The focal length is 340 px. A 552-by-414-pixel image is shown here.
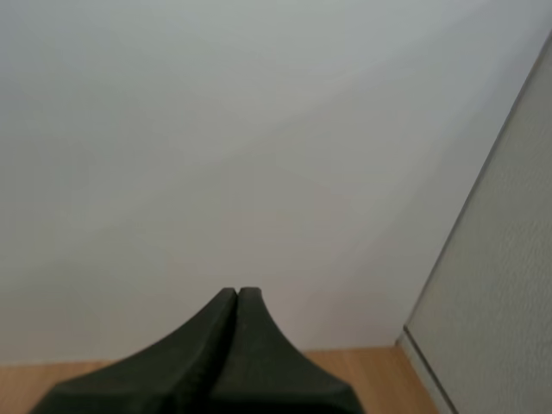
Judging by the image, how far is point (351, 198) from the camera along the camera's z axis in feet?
1.507

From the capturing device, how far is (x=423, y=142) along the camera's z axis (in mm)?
436

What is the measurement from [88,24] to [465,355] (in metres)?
0.637

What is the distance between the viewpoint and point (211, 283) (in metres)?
0.493

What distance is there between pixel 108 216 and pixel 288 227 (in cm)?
23.0

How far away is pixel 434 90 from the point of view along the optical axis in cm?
40.1

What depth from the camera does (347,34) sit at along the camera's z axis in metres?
0.350

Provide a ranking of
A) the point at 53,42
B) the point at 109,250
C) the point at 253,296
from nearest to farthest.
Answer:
1. the point at 253,296
2. the point at 53,42
3. the point at 109,250

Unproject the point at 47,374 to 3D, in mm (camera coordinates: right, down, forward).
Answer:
(-353, 251, 505)

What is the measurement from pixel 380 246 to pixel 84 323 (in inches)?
18.11

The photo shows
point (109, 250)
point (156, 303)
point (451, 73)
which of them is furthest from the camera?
point (156, 303)

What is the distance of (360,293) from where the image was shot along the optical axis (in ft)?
1.854

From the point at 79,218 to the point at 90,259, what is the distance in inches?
2.49

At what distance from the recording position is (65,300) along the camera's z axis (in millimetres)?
463

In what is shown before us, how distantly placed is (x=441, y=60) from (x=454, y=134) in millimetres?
101

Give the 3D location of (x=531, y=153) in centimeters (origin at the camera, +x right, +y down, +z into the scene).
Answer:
(31.5, -7.0, 41.1)

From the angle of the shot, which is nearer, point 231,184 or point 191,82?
point 191,82

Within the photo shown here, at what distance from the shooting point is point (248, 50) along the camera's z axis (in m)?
0.341

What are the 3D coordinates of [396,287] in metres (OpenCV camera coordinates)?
(0.204, 0.133, 0.574)

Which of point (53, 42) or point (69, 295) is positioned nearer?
point (53, 42)

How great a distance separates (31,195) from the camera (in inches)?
14.80

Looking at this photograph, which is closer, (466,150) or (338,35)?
(338,35)

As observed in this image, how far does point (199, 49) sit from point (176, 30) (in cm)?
2.7
